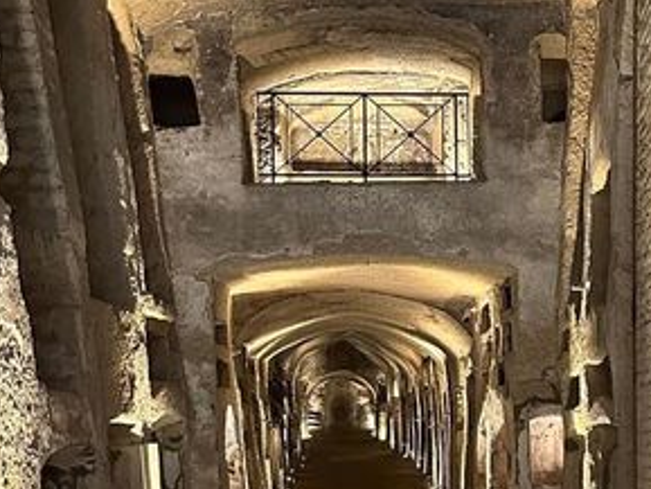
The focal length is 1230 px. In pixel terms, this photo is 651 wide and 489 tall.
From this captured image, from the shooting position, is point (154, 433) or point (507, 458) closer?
point (154, 433)

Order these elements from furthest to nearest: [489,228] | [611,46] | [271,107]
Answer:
[271,107], [489,228], [611,46]

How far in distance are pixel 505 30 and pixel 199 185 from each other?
12.1ft

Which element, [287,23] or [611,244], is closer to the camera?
[611,244]

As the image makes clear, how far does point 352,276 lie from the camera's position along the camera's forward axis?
15.3 metres

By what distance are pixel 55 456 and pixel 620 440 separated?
4356 millimetres

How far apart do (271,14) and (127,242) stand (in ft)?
11.1

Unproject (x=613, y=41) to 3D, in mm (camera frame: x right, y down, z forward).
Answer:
(2308, -1615, 9860)

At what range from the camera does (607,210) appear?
10.6 meters

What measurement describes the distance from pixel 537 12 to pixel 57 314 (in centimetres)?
658

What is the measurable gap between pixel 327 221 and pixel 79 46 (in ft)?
11.5

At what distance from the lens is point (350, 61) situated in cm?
1492

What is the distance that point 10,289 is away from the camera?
746 cm

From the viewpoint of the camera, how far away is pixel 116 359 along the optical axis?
34.3 ft

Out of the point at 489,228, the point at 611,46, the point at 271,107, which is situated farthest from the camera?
the point at 271,107

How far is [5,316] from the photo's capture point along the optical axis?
7.35m

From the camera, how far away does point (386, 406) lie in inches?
1704

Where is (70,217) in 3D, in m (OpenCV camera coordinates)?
(-1.87, -0.19, 9.20)

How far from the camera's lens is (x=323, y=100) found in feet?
60.6

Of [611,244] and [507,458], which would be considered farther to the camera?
[507,458]

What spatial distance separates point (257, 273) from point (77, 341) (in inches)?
199

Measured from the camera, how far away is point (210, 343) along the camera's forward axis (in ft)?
44.4

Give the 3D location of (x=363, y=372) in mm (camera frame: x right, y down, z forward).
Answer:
(1345, 4505, 42762)
